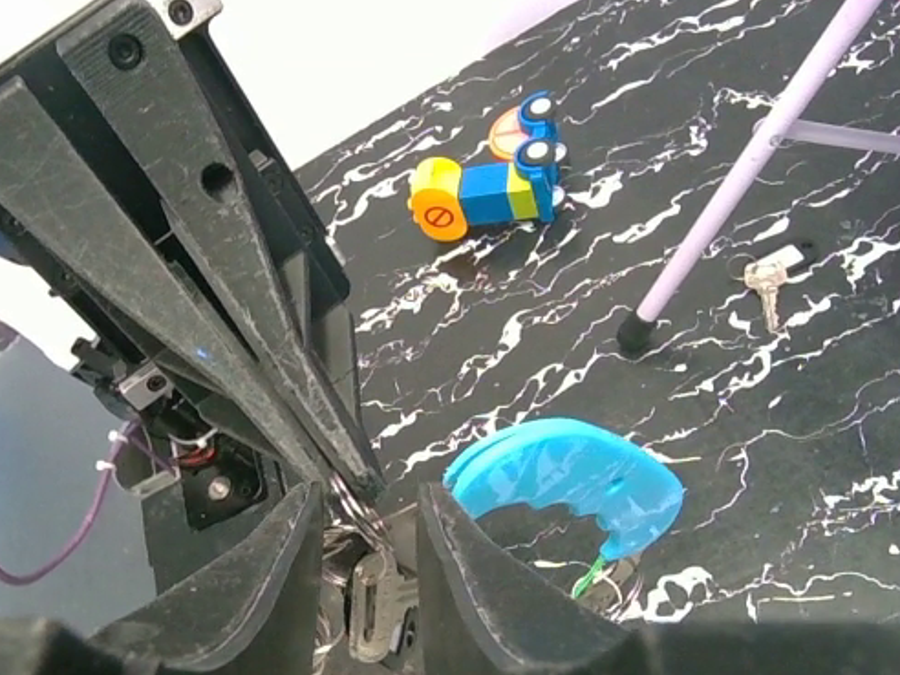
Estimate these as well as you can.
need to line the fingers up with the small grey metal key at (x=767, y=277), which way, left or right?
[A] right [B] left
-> [A]
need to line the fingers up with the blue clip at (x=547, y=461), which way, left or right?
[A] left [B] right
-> [B]
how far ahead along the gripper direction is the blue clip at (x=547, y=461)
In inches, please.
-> 0.7 in
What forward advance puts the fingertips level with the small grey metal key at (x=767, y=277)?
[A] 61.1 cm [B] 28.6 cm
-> [B]
